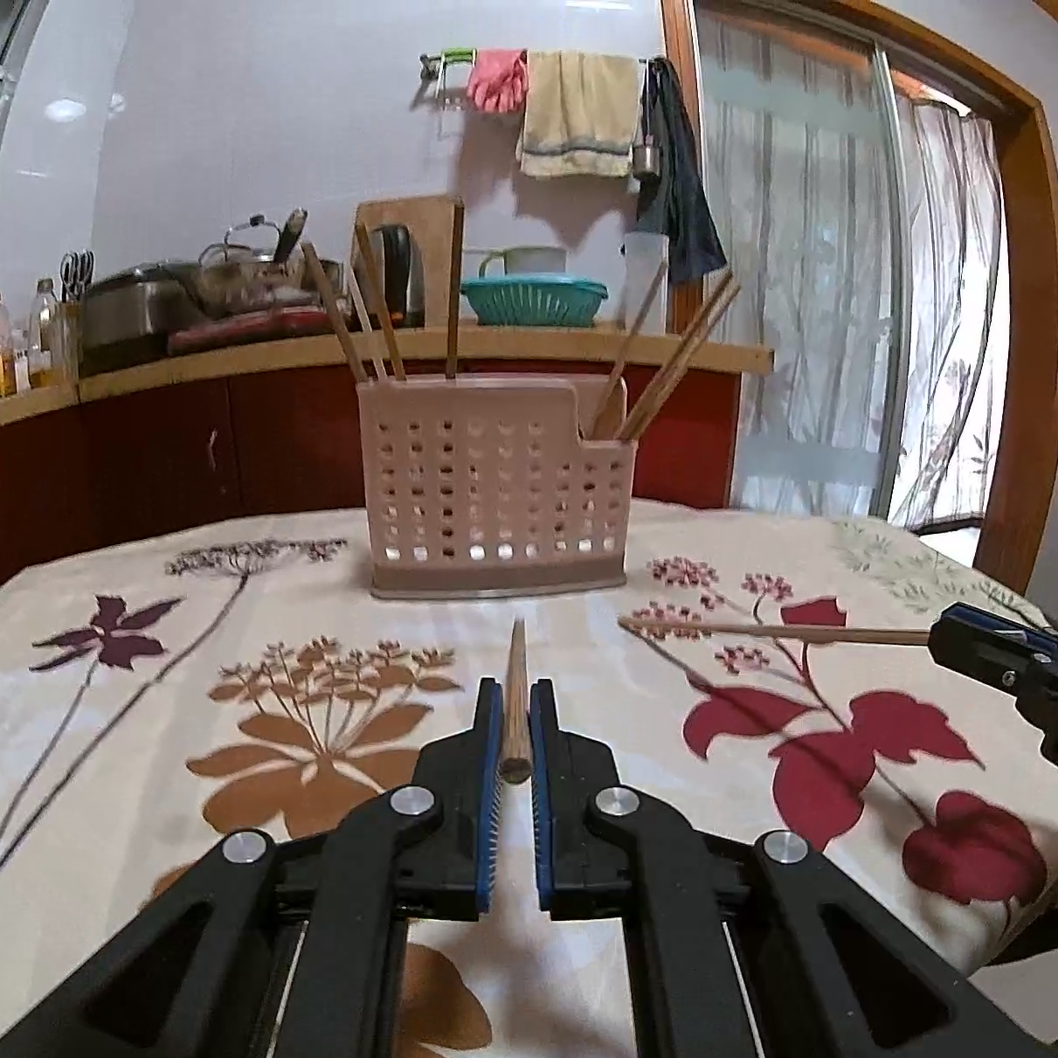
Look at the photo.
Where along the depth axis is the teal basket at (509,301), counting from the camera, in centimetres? 91.3
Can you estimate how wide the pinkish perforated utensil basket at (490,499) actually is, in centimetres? 17.8
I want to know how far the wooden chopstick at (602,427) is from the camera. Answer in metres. 0.386
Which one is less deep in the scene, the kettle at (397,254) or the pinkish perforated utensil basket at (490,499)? pinkish perforated utensil basket
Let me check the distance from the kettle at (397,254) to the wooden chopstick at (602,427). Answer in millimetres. 711
